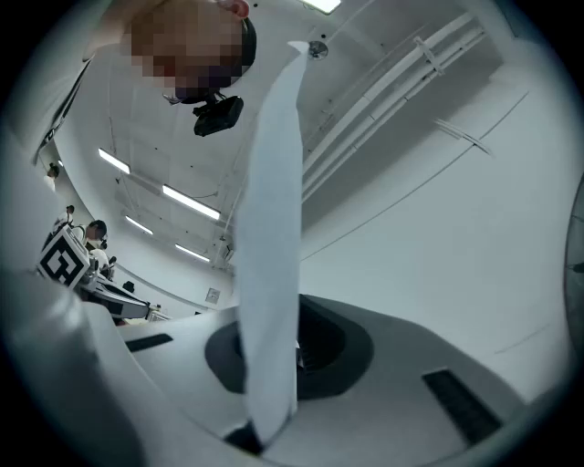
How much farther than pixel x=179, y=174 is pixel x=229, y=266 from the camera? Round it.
2.4 meters
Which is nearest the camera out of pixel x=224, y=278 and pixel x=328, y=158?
pixel x=328, y=158
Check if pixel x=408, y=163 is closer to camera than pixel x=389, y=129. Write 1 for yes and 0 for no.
1
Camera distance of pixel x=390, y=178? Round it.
1.1 meters
